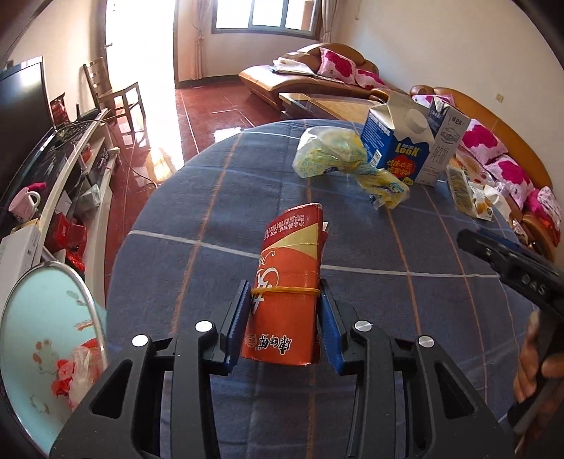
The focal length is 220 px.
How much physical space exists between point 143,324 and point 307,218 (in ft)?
0.410

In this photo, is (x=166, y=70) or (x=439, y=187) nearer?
(x=439, y=187)

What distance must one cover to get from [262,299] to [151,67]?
139.59 inches

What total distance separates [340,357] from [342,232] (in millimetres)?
138

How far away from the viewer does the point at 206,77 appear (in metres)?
2.519

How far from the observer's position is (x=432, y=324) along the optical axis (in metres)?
0.140

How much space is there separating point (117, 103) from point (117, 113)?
0.115 m

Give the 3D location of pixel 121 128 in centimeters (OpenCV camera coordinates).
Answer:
(-166.8, -107.5, 160.5)

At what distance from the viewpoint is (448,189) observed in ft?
0.919

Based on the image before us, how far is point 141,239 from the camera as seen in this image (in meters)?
0.150

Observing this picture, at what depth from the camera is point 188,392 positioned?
43 mm

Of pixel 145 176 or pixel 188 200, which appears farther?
pixel 145 176

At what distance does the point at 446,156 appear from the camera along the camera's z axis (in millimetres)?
232

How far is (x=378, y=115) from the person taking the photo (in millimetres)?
224

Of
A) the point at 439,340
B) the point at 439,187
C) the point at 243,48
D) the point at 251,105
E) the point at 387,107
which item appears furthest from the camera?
the point at 243,48

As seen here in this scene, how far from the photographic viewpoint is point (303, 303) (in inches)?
3.76

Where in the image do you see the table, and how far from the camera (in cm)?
(387, 247), 18.8 cm

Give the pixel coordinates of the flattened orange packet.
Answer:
(287, 282)

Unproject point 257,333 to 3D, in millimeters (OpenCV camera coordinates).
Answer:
(-12, 48, 96)
